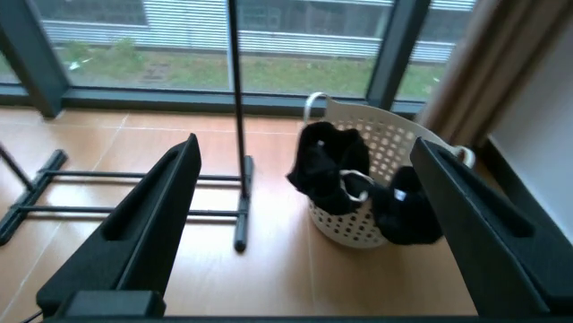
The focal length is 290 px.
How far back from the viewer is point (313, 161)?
2.375ft

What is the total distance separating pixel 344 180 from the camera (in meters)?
0.699

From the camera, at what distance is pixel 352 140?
0.753 meters

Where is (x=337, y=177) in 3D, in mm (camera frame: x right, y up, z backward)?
(125, -39, -688)

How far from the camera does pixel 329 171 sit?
2.268ft

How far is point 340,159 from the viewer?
29.57 inches

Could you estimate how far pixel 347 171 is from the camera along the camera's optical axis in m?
0.698

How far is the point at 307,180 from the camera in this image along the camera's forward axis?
27.99 inches

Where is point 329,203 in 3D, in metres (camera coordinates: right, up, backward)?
(0.106, -0.102, -0.693)

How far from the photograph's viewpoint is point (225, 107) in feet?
4.426

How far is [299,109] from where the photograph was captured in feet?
4.435
